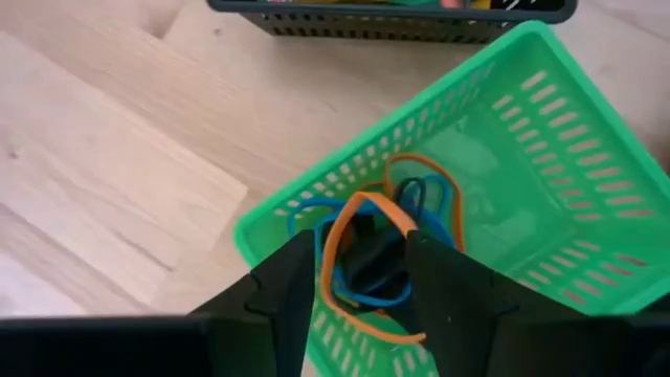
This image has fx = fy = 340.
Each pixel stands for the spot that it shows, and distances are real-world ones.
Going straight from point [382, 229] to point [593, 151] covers 97 millimetres.
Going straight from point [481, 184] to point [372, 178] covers 60 millimetres.
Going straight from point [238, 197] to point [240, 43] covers 92 millimetres.
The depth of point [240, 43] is 203 millimetres.
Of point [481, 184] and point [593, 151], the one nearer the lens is point [593, 151].
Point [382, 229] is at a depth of 167 millimetres.
